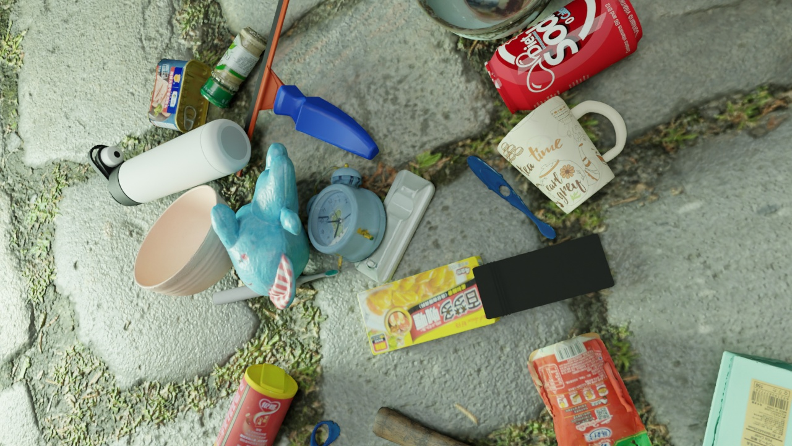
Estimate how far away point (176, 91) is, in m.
0.756
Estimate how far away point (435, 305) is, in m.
0.631
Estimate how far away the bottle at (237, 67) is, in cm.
75.7
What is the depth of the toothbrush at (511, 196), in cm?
62.0
